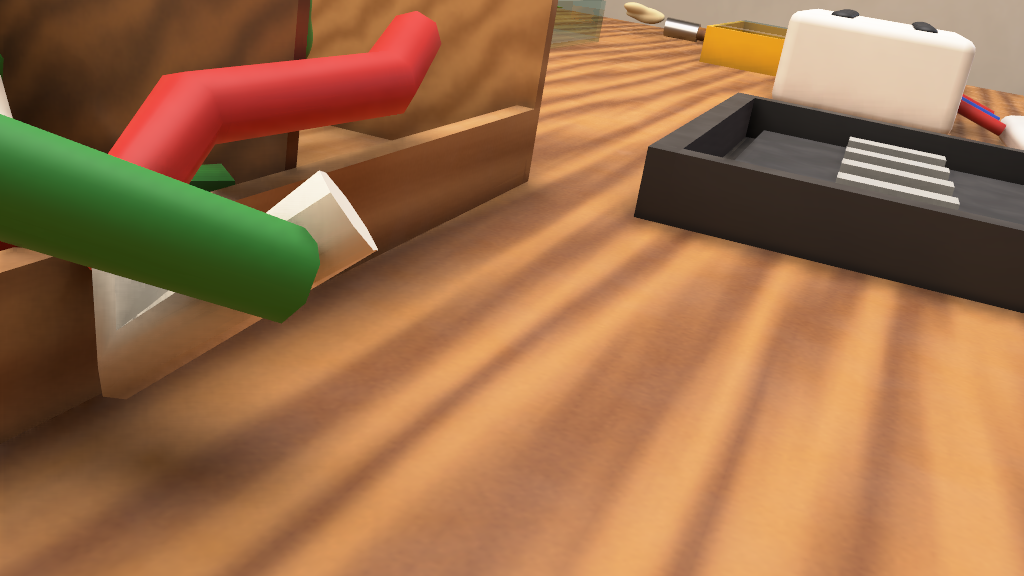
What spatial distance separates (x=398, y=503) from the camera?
272mm

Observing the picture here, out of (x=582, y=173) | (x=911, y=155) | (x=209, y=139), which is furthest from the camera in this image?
(x=911, y=155)

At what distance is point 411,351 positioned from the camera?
0.369 metres

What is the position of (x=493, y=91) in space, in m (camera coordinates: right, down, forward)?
(-0.012, -0.127, 0.634)

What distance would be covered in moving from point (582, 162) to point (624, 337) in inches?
13.50

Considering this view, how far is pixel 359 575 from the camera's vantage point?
0.240m

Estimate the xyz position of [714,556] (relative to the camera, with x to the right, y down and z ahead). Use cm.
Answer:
(5.6, 7.5, 27.2)

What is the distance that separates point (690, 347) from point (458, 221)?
17.4 centimetres

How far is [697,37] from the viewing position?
205.7 centimetres

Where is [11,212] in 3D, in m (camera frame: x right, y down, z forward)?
(-0.104, -0.016, 0.204)

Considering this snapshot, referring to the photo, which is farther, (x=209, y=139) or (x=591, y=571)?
(x=209, y=139)

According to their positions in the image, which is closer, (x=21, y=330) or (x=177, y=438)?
(x=21, y=330)

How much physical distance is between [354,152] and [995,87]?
9.658ft

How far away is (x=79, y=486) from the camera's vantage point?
256 mm

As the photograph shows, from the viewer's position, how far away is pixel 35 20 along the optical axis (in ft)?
1.361

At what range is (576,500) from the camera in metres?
0.288

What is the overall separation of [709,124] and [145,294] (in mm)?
525

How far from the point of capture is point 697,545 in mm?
276

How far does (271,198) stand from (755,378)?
20.4 centimetres

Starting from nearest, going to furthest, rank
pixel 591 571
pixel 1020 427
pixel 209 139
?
pixel 591 571, pixel 209 139, pixel 1020 427

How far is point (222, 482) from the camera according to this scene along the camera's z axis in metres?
0.268

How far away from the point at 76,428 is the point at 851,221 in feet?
1.427

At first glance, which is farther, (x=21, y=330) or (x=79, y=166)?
(x=21, y=330)
